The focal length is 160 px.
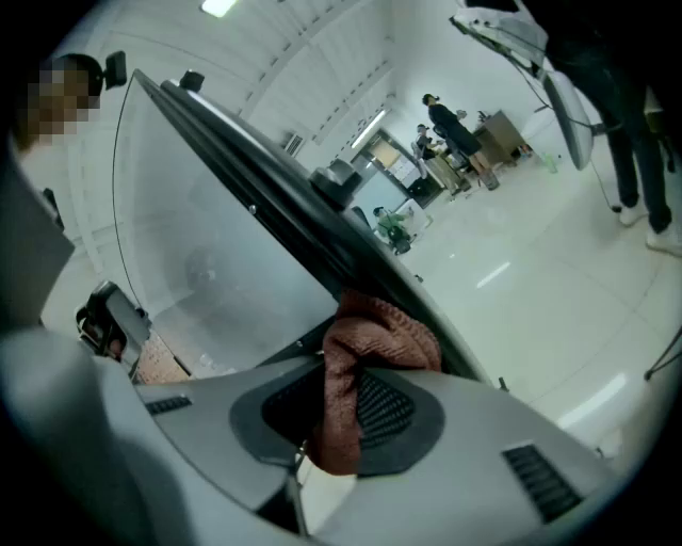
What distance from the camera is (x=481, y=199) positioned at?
1.787 m

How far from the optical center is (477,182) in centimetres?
225.8

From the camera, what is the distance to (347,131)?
3348mm

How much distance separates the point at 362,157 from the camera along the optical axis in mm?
4368

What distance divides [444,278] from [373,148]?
15.131ft

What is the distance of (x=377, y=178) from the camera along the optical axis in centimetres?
447.8

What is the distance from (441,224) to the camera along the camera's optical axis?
2.334 m

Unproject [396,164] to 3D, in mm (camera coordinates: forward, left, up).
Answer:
(4100, -1773, 3091)

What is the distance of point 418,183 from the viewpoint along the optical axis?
4112 mm

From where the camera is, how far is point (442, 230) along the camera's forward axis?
214.3cm

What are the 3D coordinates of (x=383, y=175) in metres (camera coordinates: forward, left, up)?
(4.389, -1.408, 2.861)

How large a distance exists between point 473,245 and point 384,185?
12.894 feet

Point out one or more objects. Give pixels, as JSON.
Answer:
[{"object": "reddish-brown knitted cloth", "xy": [382, 333]}]
